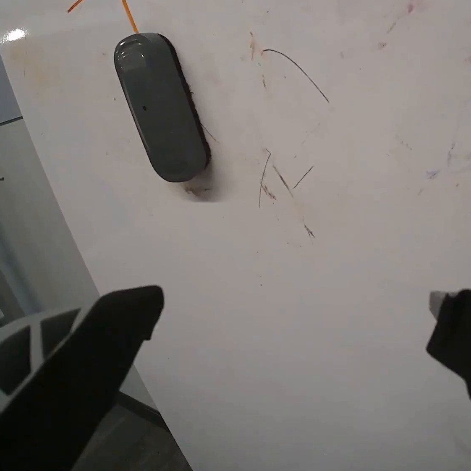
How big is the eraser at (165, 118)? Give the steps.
True span: about 12.4 cm
Edge pixels: (135, 33), (188, 180)
Apparent span = sqrt((188 - 135)^2 + (180 - 33)^2) = 156 px
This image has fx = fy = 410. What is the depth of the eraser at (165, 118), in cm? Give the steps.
Distance = focal length * true span / apparent span = 410 * 12.4 / 156 = 32.6 cm
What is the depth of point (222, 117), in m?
0.33
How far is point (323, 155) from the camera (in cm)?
29.3
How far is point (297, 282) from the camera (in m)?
0.36
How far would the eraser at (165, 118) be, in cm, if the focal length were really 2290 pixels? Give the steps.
Distance = focal length * true span / apparent span = 2290 * 12.4 / 156 = 182.0 cm
